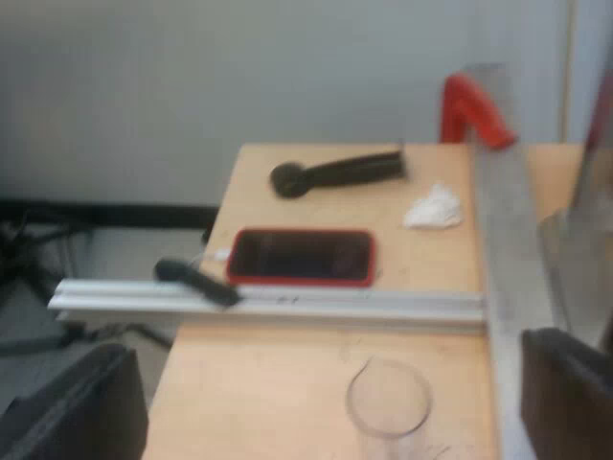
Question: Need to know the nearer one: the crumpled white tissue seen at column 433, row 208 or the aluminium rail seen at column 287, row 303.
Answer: aluminium rail

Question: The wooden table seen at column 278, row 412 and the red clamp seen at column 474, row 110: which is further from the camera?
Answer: red clamp

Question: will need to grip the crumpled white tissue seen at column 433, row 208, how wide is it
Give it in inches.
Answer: 1.9

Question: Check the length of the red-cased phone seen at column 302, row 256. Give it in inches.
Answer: 5.9

